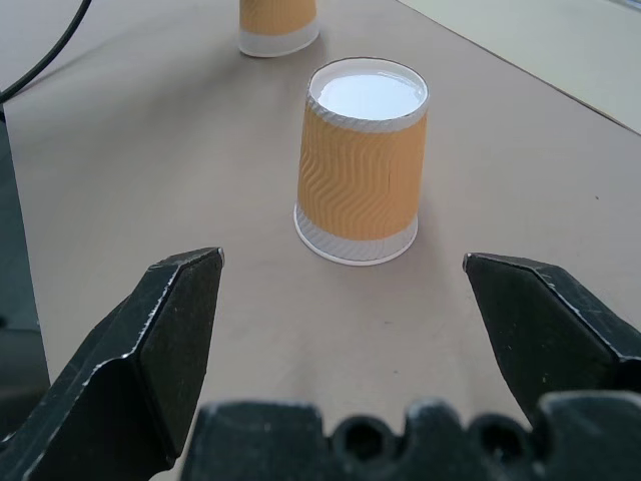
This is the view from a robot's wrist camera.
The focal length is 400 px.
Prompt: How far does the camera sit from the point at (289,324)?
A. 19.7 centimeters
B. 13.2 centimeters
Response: A.

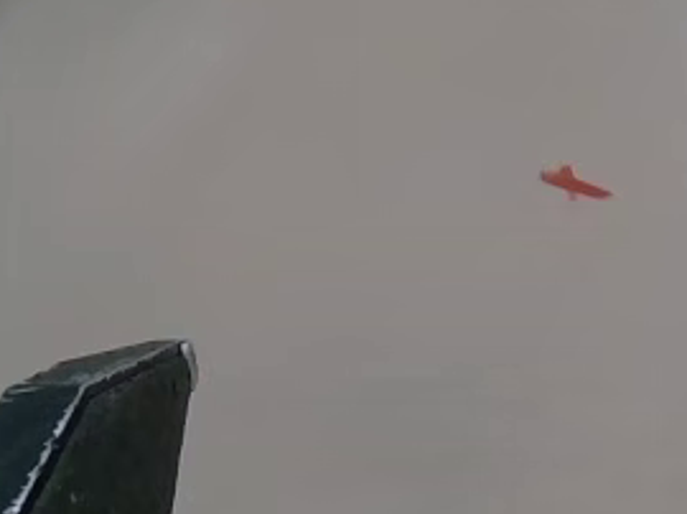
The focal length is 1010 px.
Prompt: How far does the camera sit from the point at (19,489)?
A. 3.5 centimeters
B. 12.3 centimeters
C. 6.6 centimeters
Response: C.

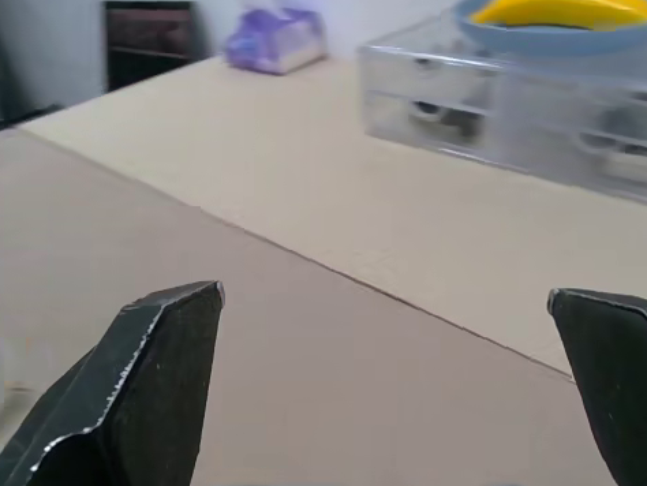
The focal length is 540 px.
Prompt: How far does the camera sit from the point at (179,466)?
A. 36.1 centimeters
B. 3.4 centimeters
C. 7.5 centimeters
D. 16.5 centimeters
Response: C.

